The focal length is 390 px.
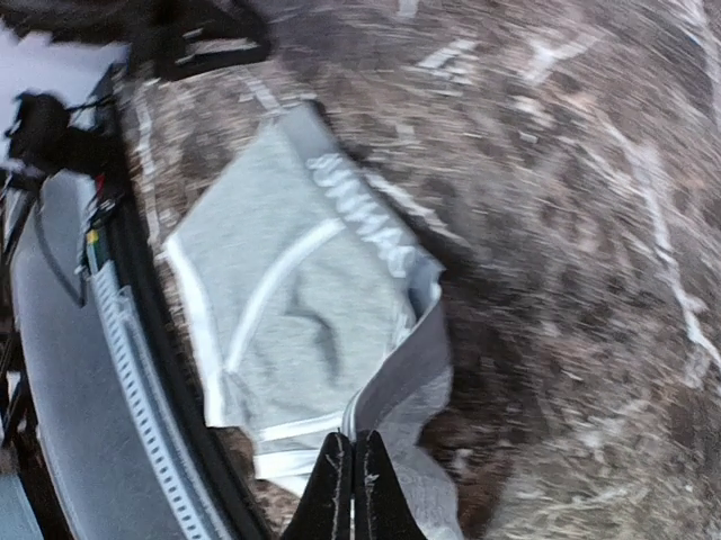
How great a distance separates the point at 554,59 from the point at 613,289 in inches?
5.96

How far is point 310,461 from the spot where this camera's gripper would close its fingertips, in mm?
167

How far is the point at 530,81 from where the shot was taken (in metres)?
0.210

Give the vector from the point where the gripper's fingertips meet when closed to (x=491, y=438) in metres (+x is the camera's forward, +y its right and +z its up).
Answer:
(0.107, 0.082, -0.046)

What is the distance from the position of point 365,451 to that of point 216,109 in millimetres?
352

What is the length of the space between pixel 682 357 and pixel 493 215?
0.463 feet

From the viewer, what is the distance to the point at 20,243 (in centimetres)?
62.5

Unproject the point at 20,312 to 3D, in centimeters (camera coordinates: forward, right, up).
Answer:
(58.7, -67.3, -8.6)

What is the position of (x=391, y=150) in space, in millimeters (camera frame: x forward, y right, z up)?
(250, 28, 81)

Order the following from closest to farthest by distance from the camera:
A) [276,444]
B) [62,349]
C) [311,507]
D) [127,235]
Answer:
[311,507] < [276,444] < [127,235] < [62,349]

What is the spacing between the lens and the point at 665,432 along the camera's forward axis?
153mm

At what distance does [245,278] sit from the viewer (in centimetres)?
29.1

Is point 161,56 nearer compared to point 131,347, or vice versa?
point 161,56

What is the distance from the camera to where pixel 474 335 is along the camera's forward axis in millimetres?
213

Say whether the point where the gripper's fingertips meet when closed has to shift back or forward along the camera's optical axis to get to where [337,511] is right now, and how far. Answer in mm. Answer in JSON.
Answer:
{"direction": "back", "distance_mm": 31}

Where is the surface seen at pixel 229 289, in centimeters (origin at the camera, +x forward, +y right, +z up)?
(29.6, -9.6, -1.5)

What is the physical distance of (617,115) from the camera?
0.598 ft

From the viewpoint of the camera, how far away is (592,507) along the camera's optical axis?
16.5 centimetres

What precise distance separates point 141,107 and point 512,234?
0.461 metres

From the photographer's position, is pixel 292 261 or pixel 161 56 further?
pixel 292 261

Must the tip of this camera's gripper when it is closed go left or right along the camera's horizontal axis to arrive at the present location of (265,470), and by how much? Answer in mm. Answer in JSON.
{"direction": "left", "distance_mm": 62}

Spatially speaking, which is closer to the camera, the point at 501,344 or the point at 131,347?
the point at 501,344

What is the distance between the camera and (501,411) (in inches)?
7.89

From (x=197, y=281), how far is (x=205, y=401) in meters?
0.105

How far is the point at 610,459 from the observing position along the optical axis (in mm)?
166

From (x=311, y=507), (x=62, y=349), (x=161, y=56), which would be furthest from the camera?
(x=62, y=349)

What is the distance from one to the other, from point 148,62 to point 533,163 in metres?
0.249
